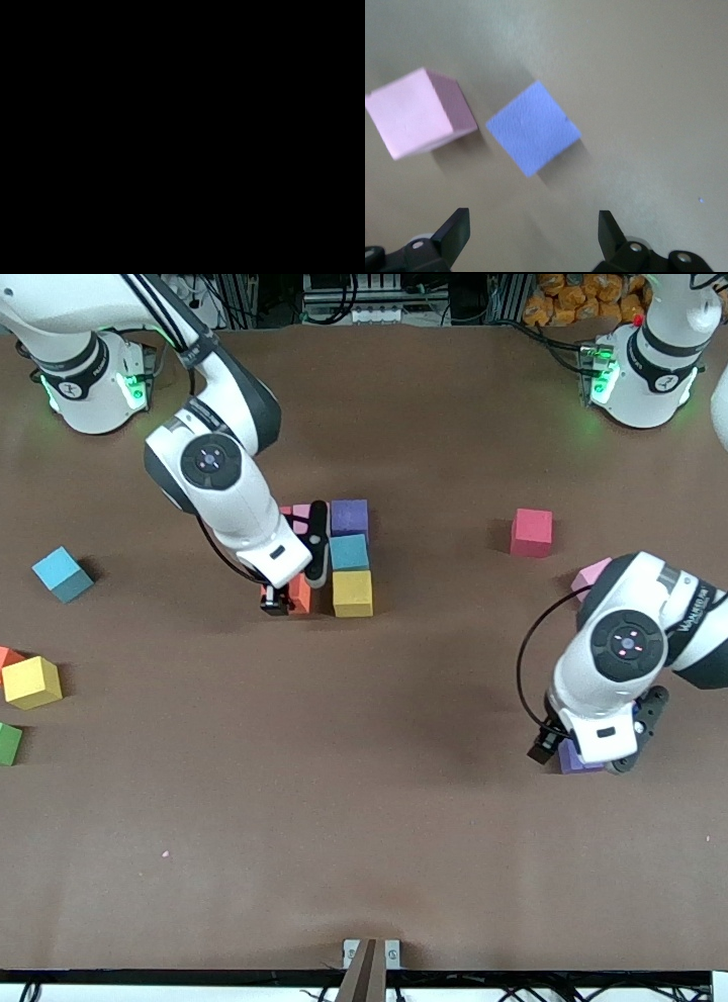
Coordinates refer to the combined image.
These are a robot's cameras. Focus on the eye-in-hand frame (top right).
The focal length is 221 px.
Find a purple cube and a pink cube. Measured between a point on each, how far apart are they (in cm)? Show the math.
Purple cube: pixel (533, 127), depth ≈ 18.5 cm
Pink cube: pixel (419, 110), depth ≈ 18.8 cm
Gap in the image plane ≈ 10.0 cm
Depth gap = 18.8 − 18.5 = 0.3 cm
Total distance = √(gap in the image plane² + depth gap²) = √(10.0² + 0.3²) = 10.0 cm
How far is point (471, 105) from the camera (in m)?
0.247
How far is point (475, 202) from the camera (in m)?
0.258
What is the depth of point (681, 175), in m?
0.244
